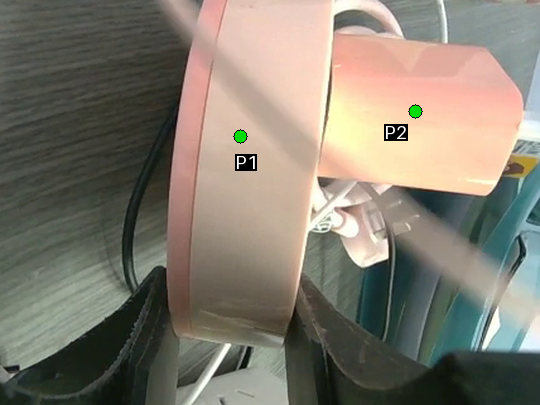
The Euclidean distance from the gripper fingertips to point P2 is 0.071 m.
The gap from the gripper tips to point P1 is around 0.064 m.
